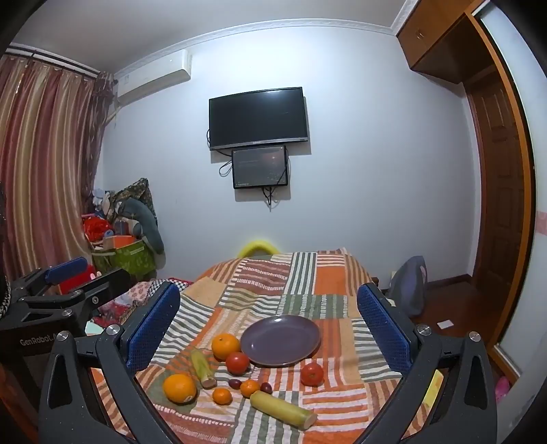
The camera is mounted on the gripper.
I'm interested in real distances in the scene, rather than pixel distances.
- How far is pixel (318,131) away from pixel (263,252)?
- 1.00 m
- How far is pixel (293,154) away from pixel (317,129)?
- 0.27 m
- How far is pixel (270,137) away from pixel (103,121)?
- 1.84 m
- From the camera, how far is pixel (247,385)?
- 0.30 m
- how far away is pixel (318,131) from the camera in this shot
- 1.41 m
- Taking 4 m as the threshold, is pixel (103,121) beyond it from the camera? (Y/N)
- N
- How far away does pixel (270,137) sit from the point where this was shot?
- 1.39 m
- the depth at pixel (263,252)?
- 1.58 m
